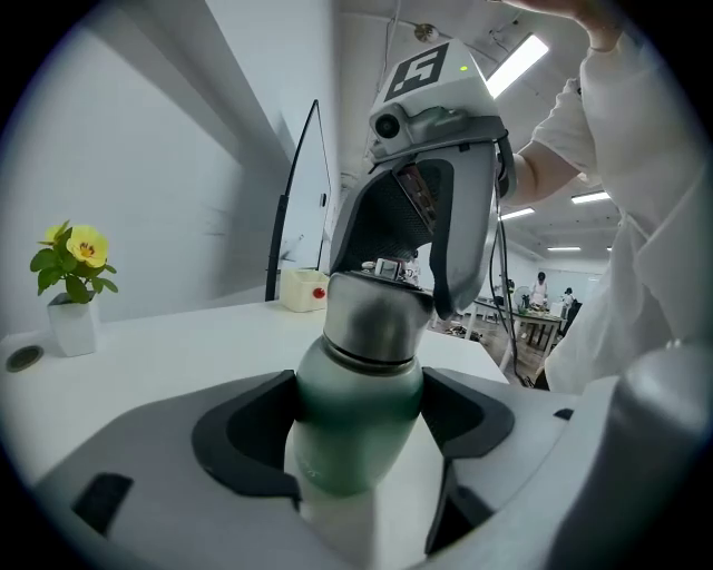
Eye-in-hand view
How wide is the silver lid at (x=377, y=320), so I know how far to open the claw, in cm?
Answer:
Approximately 4.9 centimeters.
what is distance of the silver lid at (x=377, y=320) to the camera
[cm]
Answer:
Approximately 7.1 centimeters.
